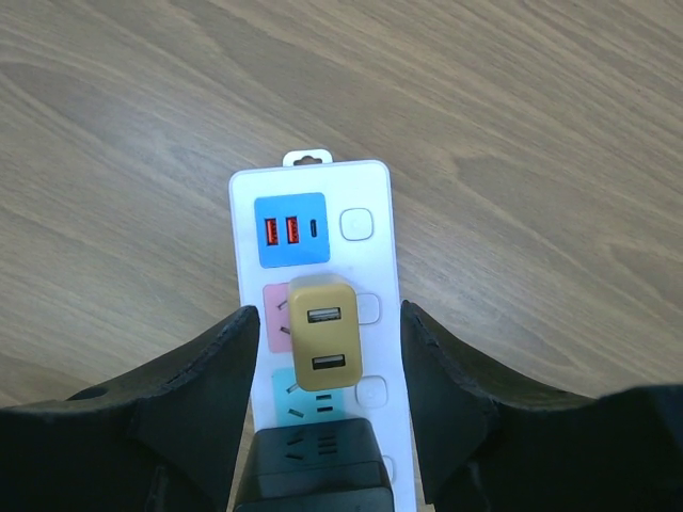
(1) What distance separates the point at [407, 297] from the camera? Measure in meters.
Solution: About 0.241 m.
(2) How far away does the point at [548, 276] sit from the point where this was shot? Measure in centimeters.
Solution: The point at [548, 276] sits about 24.8 cm away.
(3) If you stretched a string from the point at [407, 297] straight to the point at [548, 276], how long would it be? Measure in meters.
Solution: 0.085 m
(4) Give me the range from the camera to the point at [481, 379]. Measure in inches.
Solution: Depth: 3.2 in.
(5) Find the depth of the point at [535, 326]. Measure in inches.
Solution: It's about 9.8 in away.
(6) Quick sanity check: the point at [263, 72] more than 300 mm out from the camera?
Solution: No.
